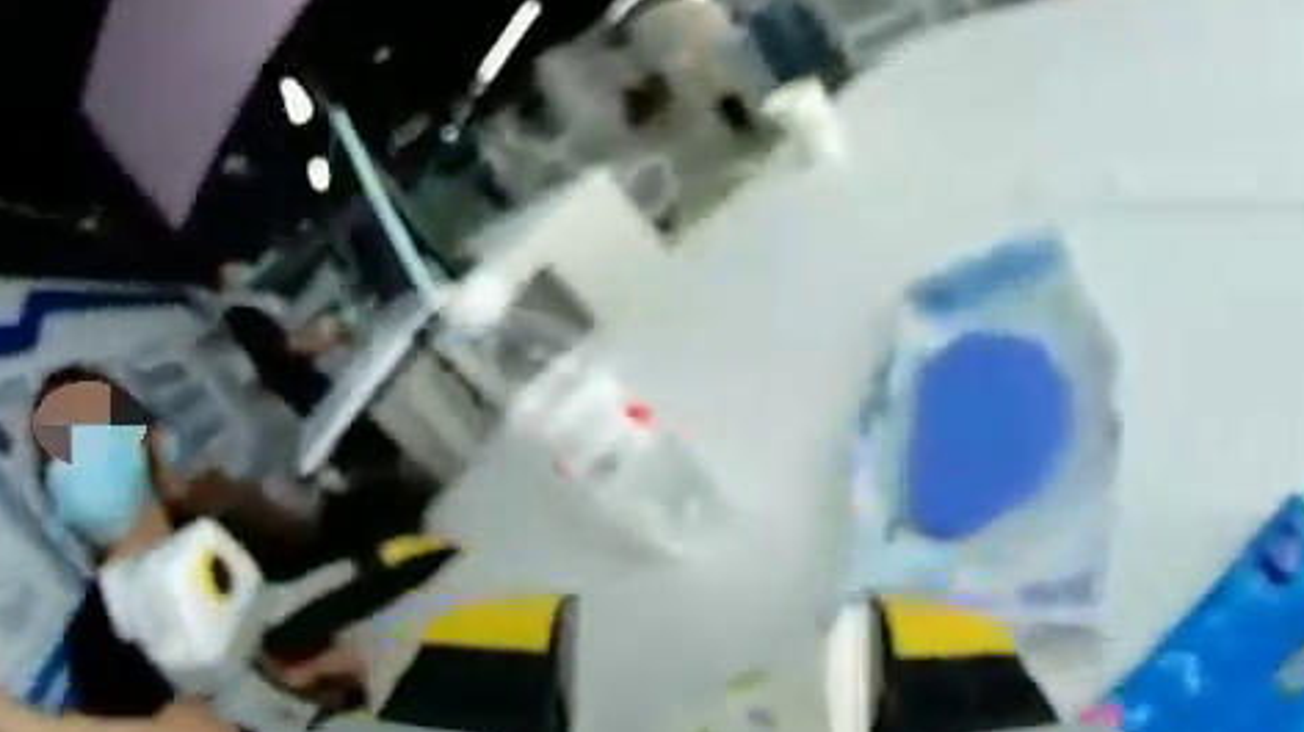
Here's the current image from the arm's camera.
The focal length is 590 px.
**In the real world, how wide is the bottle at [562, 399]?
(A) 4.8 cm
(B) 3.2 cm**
A

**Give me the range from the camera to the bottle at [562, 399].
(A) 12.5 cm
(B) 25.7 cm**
B

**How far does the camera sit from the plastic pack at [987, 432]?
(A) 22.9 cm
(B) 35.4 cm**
A

